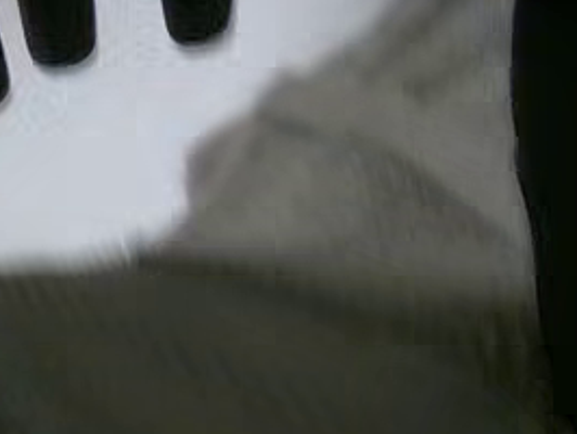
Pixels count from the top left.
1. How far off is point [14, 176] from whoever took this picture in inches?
The depth is 18.7 inches.
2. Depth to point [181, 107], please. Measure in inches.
Around 16.4 inches.
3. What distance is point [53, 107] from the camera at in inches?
19.8 inches from the camera.
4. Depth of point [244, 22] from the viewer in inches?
Close to 17.2 inches.
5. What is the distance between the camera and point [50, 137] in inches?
Close to 18.8 inches.
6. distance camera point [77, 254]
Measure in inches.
15.1 inches, roughly.
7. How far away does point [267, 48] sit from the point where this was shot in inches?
It's 16.0 inches away.
